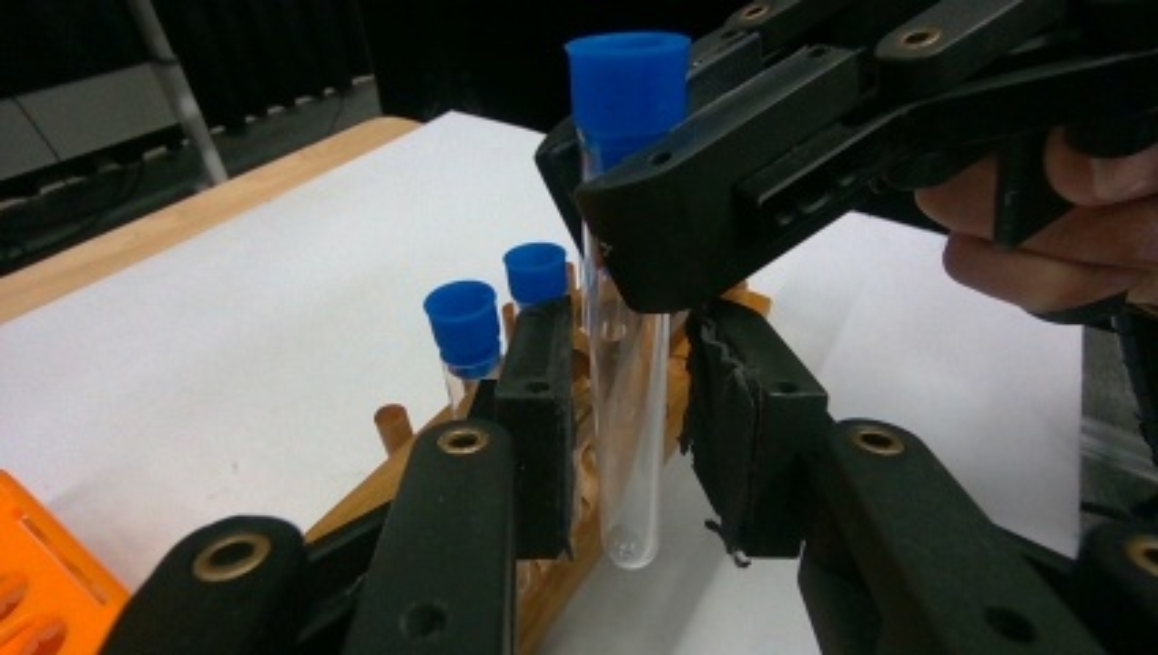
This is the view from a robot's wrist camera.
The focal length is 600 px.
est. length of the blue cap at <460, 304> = 0.022 m
